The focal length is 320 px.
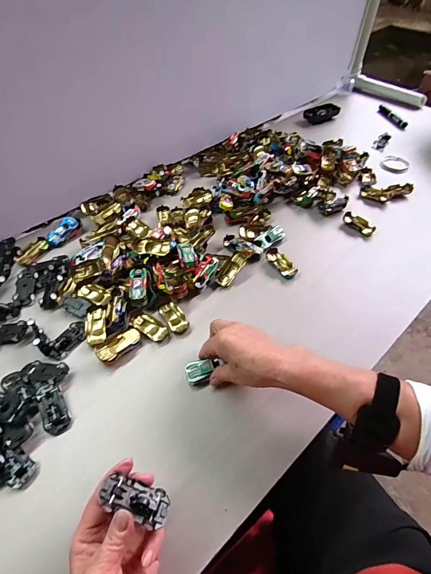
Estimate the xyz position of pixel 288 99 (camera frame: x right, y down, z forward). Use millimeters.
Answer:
(253, -651, 1106)

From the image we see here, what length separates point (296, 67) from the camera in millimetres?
1043

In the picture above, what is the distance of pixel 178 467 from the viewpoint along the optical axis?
378 mm

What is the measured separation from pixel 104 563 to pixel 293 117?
1014mm

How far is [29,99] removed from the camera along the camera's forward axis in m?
1.041

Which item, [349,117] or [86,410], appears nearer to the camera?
[86,410]

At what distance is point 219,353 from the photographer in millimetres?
377

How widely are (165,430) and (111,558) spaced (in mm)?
149

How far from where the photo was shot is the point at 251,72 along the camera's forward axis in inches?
44.38

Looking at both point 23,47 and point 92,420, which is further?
point 23,47

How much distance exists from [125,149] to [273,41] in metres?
0.639

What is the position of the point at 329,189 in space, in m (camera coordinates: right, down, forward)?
(0.246, -0.211, 0.686)

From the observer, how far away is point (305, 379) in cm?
33.0

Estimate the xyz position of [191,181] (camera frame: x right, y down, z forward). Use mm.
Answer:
(-55, -239, 723)

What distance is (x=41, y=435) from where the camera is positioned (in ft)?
1.280

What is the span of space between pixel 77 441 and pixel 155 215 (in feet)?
1.342

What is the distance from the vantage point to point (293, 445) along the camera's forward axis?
0.373m

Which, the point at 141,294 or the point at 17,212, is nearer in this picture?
the point at 141,294

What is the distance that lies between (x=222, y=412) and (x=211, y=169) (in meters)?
0.541

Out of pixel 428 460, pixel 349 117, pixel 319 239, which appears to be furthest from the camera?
pixel 349 117

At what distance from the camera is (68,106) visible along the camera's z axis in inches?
43.58

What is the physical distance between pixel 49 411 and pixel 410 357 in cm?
126.9

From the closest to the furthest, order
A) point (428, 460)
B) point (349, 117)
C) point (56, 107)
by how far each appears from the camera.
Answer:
point (428, 460), point (349, 117), point (56, 107)
